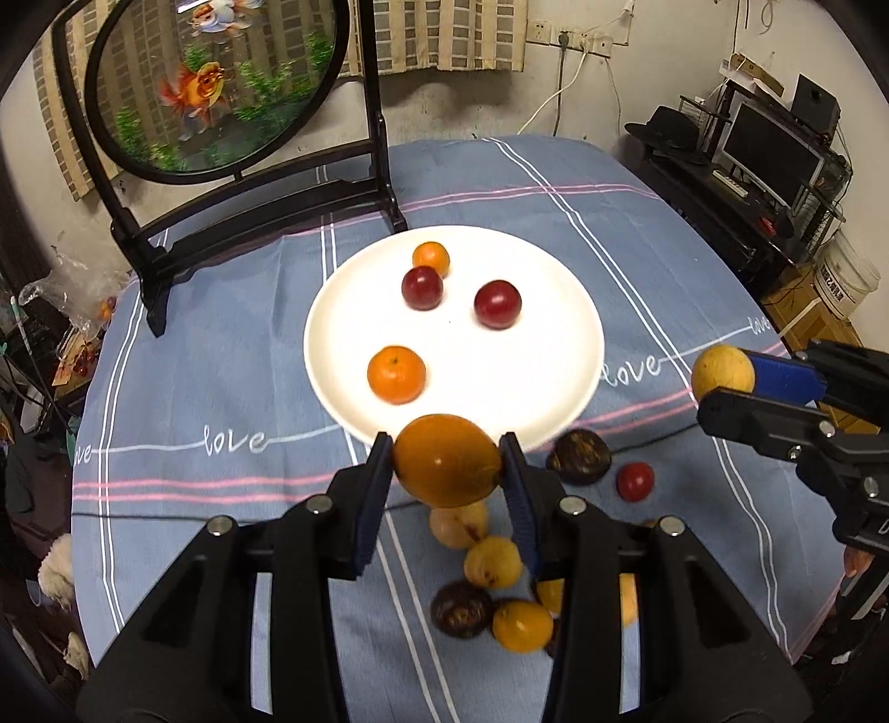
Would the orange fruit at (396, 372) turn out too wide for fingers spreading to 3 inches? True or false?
False.

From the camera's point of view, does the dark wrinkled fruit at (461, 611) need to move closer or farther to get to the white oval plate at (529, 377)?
Farther.

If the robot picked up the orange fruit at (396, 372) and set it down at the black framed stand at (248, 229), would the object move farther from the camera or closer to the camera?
Farther.

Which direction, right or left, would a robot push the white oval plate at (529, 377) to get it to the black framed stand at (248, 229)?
Left.

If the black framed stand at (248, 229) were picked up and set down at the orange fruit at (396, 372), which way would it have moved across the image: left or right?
Right.

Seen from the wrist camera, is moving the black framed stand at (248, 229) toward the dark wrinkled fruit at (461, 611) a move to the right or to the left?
Right.

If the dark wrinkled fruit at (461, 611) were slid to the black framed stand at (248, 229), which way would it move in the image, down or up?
Up.

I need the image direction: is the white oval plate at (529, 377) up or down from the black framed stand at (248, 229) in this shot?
Down.

